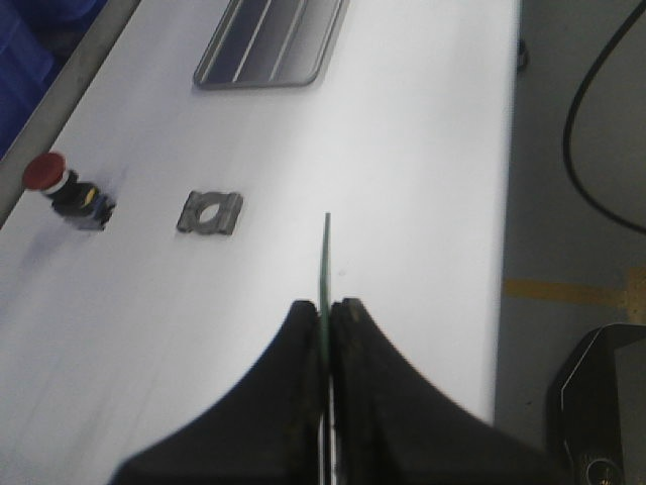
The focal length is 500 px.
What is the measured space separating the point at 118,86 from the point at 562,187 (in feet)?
3.241

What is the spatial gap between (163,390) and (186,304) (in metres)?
0.067

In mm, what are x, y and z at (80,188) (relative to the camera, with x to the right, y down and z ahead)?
(-217, -30, 446)

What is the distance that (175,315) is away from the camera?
0.399 meters

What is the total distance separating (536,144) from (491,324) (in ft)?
3.381

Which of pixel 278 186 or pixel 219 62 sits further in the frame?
pixel 219 62

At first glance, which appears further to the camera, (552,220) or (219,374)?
(552,220)

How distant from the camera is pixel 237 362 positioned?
1.195 ft

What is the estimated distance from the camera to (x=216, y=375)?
1.192 ft

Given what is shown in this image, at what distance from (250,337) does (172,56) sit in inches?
14.78

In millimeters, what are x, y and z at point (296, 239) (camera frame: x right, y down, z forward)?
(-23, 15, 408)

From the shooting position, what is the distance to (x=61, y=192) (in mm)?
430

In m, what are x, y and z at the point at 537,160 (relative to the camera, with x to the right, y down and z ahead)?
(0.519, -0.150, 1.216)

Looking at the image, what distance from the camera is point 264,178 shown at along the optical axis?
0.452 meters

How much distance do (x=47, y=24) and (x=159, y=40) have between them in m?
0.137

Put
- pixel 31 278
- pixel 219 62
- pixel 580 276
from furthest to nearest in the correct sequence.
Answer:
pixel 580 276, pixel 219 62, pixel 31 278

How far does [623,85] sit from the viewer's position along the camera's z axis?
4.199 ft

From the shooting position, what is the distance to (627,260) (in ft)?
3.437

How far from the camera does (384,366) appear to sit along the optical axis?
82 millimetres

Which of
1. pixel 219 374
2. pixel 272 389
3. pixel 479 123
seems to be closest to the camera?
pixel 272 389

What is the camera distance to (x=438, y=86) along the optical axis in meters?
0.453

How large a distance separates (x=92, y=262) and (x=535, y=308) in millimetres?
881

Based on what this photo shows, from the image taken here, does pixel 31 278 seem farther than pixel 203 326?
Yes
